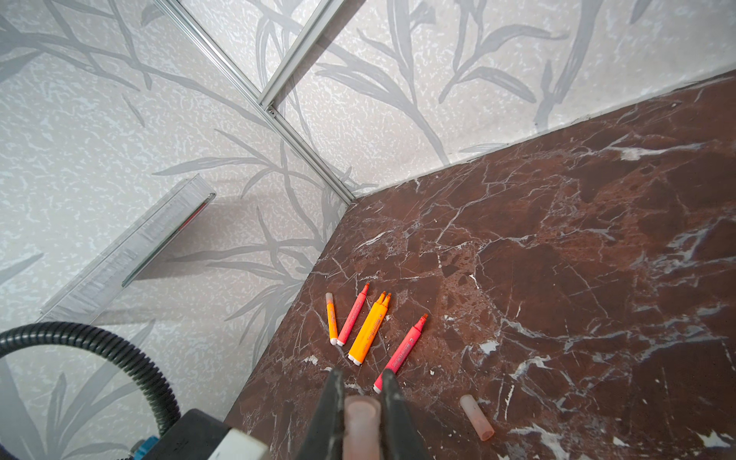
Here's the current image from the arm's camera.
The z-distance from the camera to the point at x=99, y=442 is 0.522 m.
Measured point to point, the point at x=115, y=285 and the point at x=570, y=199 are 0.760 m apart.
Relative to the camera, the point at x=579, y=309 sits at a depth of 0.268 m.
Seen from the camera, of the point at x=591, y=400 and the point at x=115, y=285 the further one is the point at x=115, y=285.
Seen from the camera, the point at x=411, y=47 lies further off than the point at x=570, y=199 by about 0.146 m.
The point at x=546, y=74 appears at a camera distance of 0.429 m.
